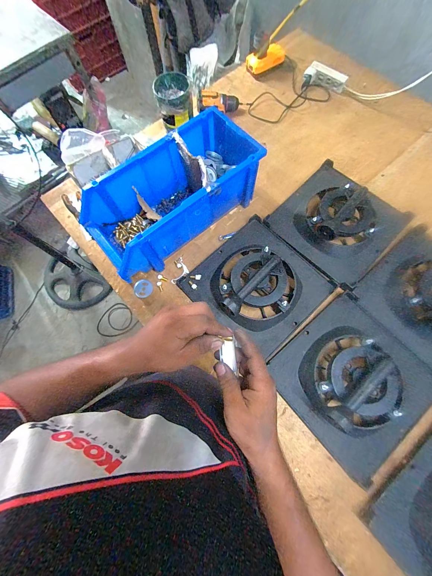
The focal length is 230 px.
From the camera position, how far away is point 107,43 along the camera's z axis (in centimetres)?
184.7

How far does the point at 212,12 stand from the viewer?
1.025 meters

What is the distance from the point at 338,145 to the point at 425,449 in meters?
0.857

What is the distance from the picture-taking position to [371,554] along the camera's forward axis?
0.450 metres

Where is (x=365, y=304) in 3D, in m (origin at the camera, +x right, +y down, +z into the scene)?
(0.375, 0.042, 0.571)

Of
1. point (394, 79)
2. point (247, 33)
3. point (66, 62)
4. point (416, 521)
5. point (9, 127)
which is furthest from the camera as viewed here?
point (9, 127)

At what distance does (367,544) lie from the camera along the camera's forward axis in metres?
0.452

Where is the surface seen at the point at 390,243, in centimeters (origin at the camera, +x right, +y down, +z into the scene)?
(46.9, -12.1, 61.2)

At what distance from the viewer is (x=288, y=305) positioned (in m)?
0.543

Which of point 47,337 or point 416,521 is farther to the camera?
point 47,337

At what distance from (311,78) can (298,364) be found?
38.52 inches

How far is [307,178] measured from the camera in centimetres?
71.3

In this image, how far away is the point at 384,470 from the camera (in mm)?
480

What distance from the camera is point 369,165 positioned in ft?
2.351

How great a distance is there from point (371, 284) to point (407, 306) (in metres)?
0.090

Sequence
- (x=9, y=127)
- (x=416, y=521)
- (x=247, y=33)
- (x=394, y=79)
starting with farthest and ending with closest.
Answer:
1. (x=9, y=127)
2. (x=247, y=33)
3. (x=394, y=79)
4. (x=416, y=521)

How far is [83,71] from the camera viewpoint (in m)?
1.244

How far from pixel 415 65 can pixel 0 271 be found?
7.293 ft

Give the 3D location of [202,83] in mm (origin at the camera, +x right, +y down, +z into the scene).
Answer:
(-62, -964, 1072)

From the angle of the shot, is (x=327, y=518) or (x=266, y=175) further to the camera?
(x=266, y=175)

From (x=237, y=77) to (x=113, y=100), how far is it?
1755 mm

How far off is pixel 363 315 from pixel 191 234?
0.493 metres

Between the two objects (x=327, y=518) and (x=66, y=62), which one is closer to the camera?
(x=327, y=518)
